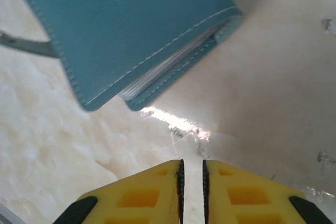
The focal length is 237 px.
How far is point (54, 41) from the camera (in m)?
0.096
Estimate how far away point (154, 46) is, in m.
0.087
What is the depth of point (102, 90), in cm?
8.9
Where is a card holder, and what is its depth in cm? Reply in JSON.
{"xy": [138, 13], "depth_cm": 8.9}
